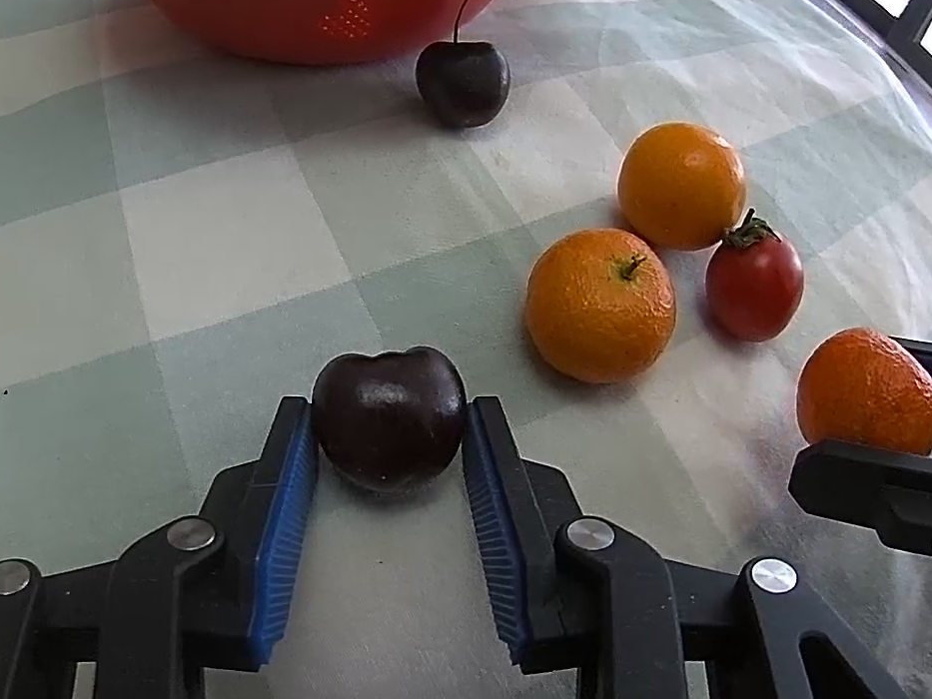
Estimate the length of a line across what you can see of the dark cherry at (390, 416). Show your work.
Real size ≈ 2.8 cm
Endpoints: (384, 351), (398, 494)
Size in the image = √((398 − 384)² + (494 − 351)²) = 144 px
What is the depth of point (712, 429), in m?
0.14
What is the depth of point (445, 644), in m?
0.11
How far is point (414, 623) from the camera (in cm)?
10.9
